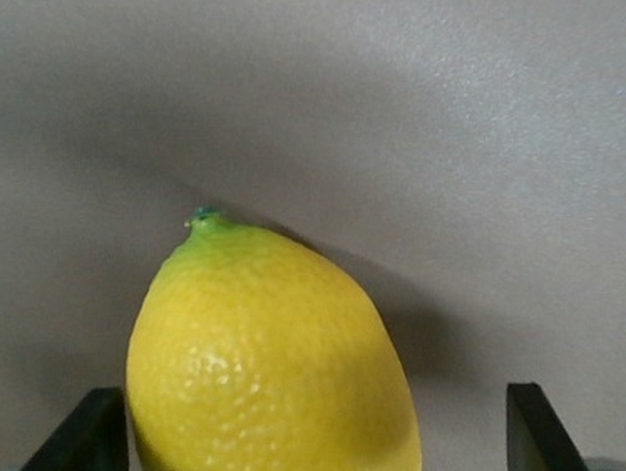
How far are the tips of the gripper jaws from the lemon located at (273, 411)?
About 1.5 inches.

